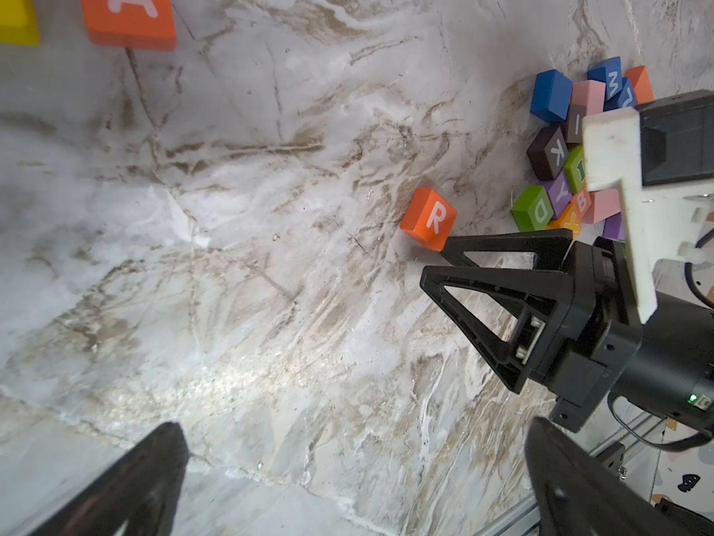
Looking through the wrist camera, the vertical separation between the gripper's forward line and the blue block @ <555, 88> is 0.07 m up.
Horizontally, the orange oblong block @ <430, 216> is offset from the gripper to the right.
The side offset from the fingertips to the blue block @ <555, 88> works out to 0.16 m right.
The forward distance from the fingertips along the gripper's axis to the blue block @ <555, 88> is 0.23 m.
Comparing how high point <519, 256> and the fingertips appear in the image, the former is higher.
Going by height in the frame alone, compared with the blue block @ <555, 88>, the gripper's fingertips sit lower.
